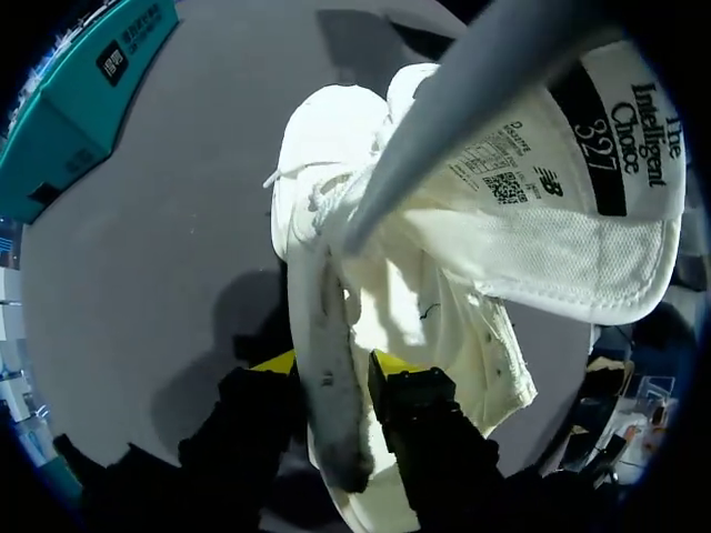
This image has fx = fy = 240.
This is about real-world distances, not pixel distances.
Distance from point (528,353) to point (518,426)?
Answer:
101 mm
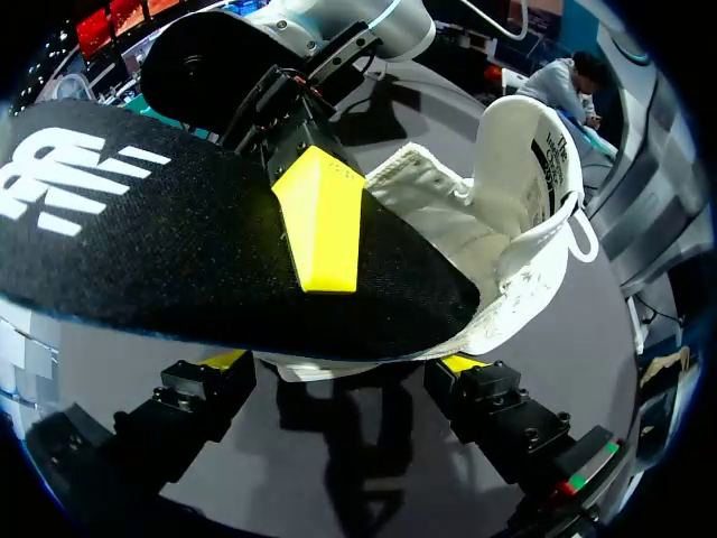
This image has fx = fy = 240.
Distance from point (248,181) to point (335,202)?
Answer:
26 mm
